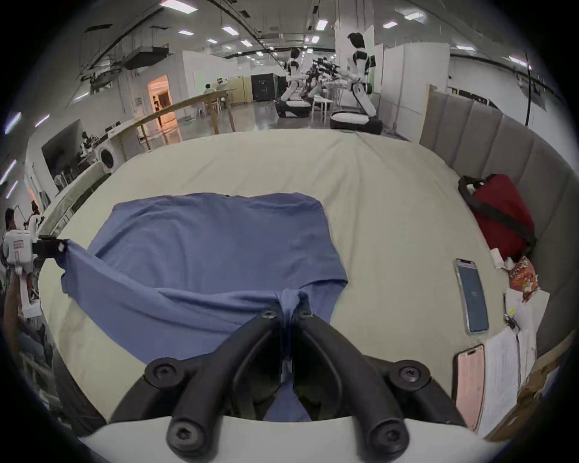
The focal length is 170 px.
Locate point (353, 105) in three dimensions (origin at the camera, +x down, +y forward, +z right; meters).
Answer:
(-3.647, 3.830, 1.842)

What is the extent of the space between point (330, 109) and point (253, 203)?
10.592 ft

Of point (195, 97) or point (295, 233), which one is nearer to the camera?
point (295, 233)

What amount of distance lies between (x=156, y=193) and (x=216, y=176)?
8.11 inches

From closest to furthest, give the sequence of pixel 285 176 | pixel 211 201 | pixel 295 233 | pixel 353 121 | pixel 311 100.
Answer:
pixel 295 233
pixel 211 201
pixel 285 176
pixel 353 121
pixel 311 100

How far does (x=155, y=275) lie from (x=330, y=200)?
0.36 metres

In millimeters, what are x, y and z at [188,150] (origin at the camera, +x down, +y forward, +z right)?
(-389, 673, -486)

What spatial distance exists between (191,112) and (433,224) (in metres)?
7.51

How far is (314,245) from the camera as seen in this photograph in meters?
0.26

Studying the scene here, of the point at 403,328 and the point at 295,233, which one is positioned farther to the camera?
the point at 295,233

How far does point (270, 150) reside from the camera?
0.56 m

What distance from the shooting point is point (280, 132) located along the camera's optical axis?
756 millimetres

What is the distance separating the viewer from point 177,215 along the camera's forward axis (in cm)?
32.8

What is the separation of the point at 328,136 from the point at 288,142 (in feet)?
0.67

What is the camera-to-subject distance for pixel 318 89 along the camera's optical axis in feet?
10.97

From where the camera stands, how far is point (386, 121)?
2478mm

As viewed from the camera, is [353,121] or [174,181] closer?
[174,181]

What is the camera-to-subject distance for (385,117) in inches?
97.40

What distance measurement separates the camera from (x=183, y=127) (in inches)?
170.39

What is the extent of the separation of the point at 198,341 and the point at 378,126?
249.6 cm

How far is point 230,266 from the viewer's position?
0.787 feet

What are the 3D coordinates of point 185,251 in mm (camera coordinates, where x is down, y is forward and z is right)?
(34, 260, -181)

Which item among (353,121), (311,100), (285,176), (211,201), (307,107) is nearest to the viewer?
(211,201)
